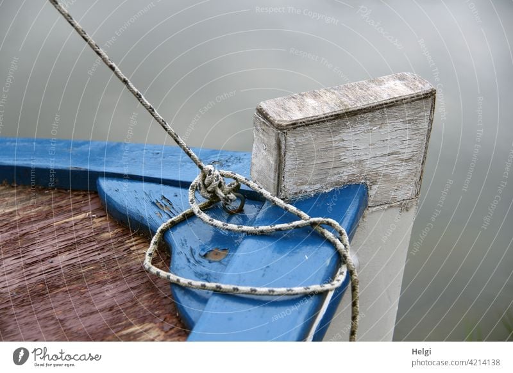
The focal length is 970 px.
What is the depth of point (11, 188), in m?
1.418
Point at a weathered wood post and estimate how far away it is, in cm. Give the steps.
Position in the image: (355, 155)
Opposite edges: (338, 86), (390, 339)
Size in the image = sqrt((390 - 338)**2 + (339 - 86)**2) = 258 px
Real size ~ 32.0 cm
Distance = focal length * real size / size in the image = 970 * 32.0 / 258 = 120.3 cm
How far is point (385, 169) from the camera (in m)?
1.217
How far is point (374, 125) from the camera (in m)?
1.184
